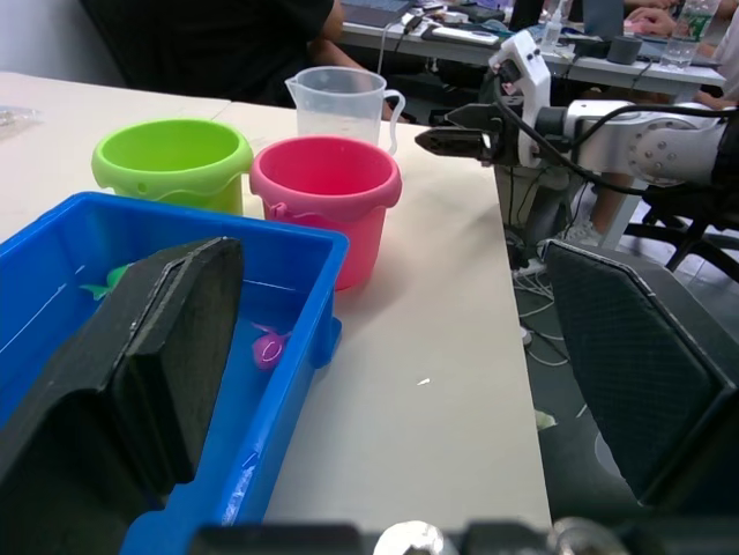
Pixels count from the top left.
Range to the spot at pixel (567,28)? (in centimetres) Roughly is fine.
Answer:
I'd estimate 120 centimetres.
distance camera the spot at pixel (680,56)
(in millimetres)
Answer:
Its depth is about 993 millimetres.
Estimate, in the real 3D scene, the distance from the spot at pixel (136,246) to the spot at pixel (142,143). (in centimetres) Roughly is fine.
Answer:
About 10 centimetres apart.
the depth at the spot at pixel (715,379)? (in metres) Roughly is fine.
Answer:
I'd estimate 0.06 metres.
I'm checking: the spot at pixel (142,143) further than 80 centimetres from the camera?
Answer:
No.
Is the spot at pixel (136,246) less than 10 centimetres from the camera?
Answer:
No.
